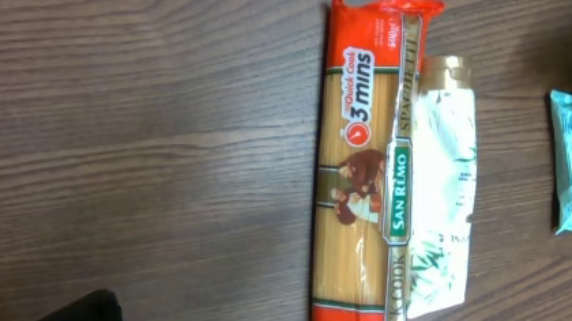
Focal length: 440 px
Report the horizontal and vertical correction that brings the gripper in line with the spaghetti packet @ (379,29). Right by 25mm and up by 13mm
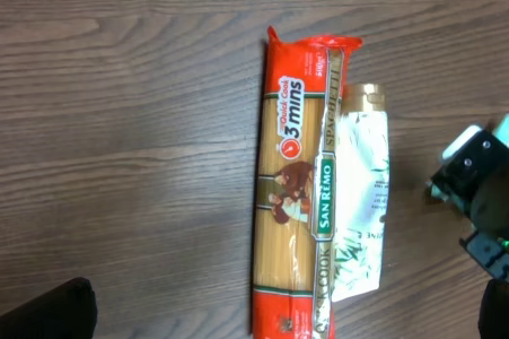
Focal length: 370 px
Report the horizontal and vertical correction that brings the gripper in line with the spaghetti packet @ (306,61). Right by 23mm and up by 13mm
